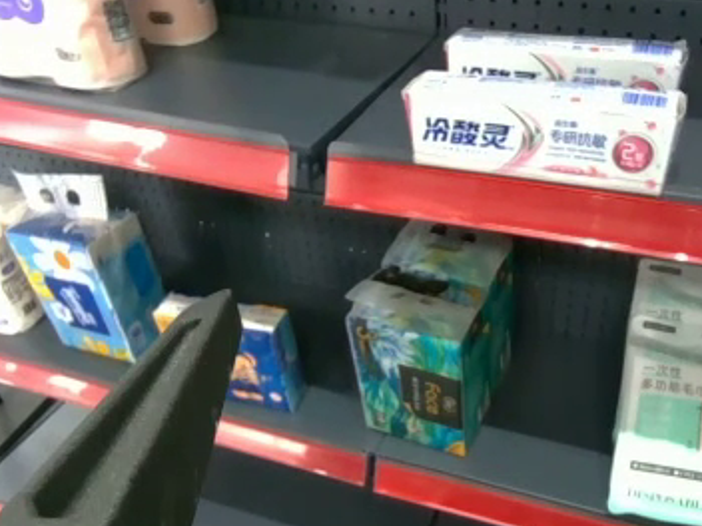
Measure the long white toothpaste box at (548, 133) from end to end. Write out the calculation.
Actual size ≈ 18.9 cm
Edge pixels: (409, 121), (673, 144)
Apparent size = √((673 - 409)² + (144 - 121)²) = 265 px
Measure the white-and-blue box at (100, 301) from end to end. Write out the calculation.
Actual size ≈ 19.1 cm
Edge pixels: (69, 219), (123, 359)
Apparent size = √((123 - 69)² + (359 - 219)²) = 150 px
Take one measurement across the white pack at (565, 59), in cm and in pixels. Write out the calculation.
Actual size ≈ 19.2 cm
Edge pixels: (445, 52), (683, 67)
Apparent size = √((683 - 445)² + (67 - 52)²) = 238 px
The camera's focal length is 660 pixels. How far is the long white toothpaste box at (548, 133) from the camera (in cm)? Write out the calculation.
Depth = focal length × actual size / apparent size = 660 × 18.9 / 265 = 47.1 cm
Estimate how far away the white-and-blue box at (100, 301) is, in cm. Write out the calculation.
Depth = focal length × actual size / apparent size = 660 × 19.1 / 150 = 84.0 cm
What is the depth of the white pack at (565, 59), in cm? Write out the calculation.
Depth = focal length × actual size / apparent size = 660 × 19.2 / 238 = 53.2 cm
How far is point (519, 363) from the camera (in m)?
0.887
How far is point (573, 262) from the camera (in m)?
0.851
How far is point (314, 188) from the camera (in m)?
0.533
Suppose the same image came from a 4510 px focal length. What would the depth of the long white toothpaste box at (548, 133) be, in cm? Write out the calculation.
Depth = focal length × actual size / apparent size = 4510 × 18.9 / 265 = 321.7 cm
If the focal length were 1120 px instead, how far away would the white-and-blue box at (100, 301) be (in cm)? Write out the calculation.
Depth = focal length × actual size / apparent size = 1120 × 19.1 / 150 = 142.6 cm
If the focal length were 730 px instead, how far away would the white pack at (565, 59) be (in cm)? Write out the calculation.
Depth = focal length × actual size / apparent size = 730 × 19.2 / 238 = 58.9 cm
